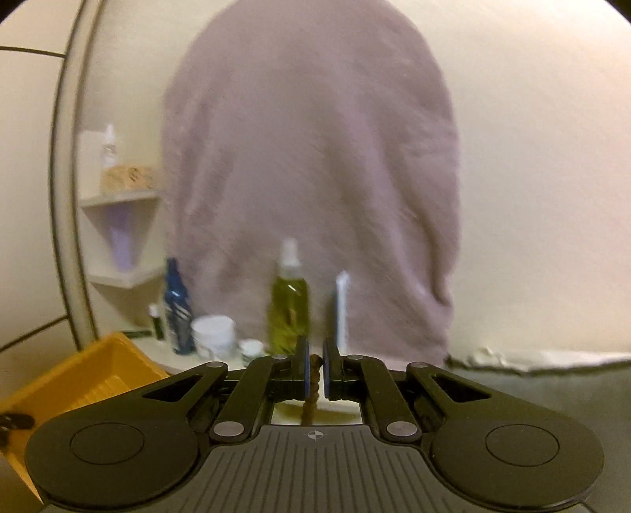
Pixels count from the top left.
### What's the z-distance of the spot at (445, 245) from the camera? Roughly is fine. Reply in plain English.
In this image, the depth of the spot at (445, 245) is roughly 13 in.

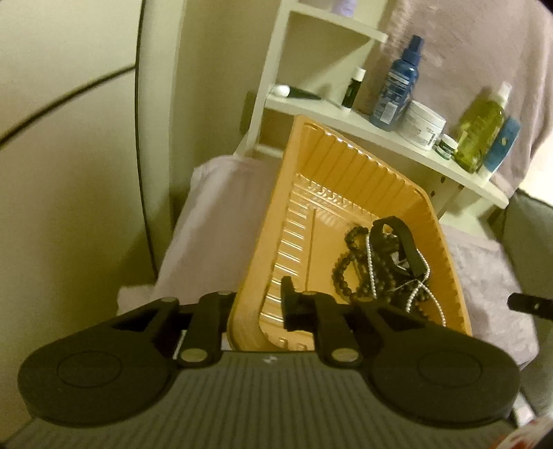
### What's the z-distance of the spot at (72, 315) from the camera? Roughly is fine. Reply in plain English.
In this image, the depth of the spot at (72, 315) is roughly 12 in.

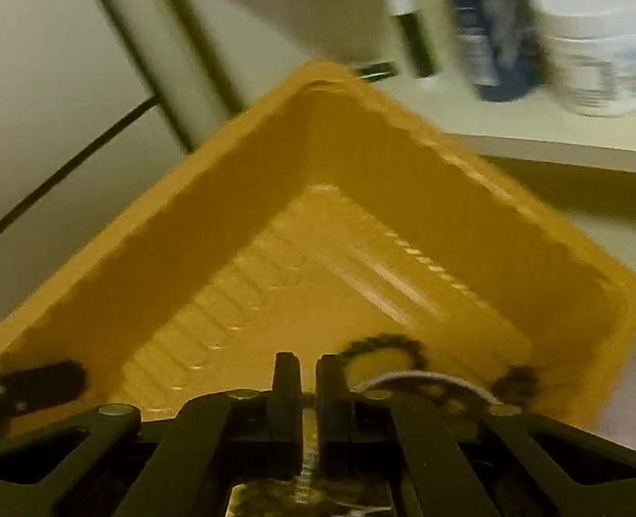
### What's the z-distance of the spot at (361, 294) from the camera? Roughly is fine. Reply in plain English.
In this image, the depth of the spot at (361, 294) is roughly 12 in.

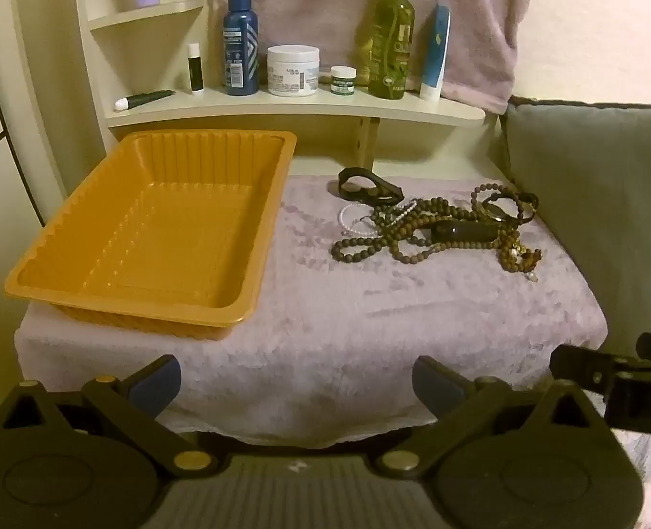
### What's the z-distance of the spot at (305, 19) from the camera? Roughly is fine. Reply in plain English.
In this image, the depth of the spot at (305, 19) is roughly 14 in.

